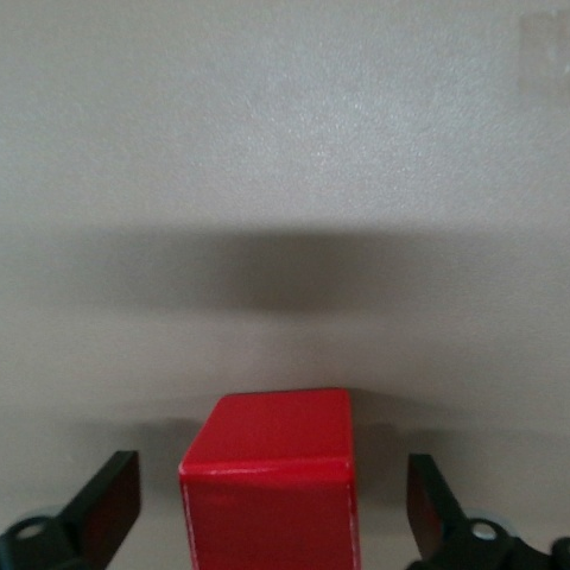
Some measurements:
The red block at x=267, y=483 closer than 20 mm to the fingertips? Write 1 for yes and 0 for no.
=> 0
